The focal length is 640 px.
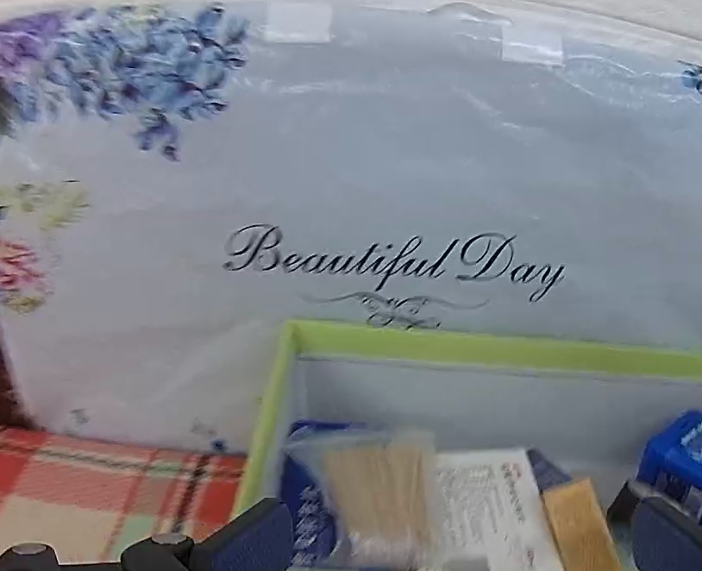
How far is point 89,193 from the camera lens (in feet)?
1.035

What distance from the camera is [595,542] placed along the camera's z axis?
0.259m

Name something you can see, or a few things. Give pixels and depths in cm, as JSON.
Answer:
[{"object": "white leaflet", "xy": [491, 508], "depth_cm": 28.4}, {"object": "small tan card", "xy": [581, 526], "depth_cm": 26.4}]

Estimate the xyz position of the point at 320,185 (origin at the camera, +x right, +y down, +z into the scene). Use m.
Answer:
(-0.015, -0.049, 0.309)

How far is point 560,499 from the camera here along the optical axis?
0.274 metres

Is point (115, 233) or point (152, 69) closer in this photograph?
point (152, 69)

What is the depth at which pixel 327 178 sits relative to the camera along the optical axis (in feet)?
1.006

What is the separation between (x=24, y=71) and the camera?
0.956ft

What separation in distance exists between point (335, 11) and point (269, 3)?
0.106ft

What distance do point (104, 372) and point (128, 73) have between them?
17.6cm

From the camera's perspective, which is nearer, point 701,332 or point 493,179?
point 493,179

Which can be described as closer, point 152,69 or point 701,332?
point 152,69

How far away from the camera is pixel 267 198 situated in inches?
12.31

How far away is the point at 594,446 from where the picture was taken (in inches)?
13.81

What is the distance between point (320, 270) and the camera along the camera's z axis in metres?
0.329

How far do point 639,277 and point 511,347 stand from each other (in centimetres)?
7.9

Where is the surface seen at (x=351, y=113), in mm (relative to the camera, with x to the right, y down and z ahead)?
(-1, -80, 293)

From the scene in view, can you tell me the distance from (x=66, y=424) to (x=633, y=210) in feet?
1.205
